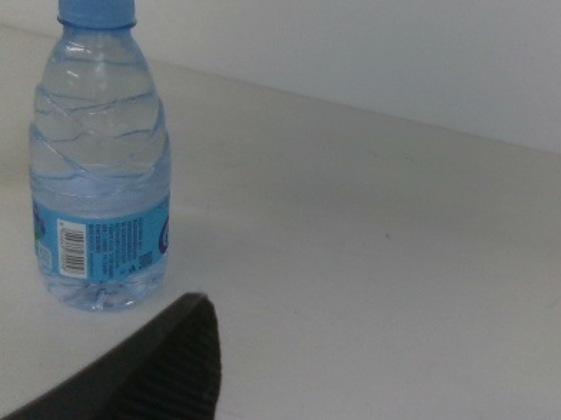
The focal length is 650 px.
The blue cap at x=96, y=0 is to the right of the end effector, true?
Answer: Nope
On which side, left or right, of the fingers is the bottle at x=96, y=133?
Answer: left
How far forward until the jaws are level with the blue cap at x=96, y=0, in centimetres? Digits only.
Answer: 18.9
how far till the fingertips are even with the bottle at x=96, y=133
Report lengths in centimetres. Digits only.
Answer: 18.7
